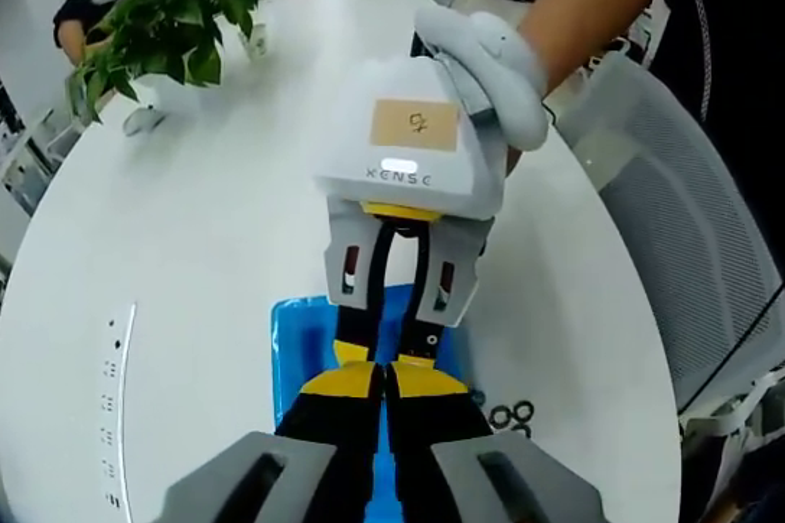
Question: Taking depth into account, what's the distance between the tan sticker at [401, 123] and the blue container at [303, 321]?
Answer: 18.6 centimeters

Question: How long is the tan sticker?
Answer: 2.5 centimeters

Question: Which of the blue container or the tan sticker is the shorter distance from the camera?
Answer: The tan sticker

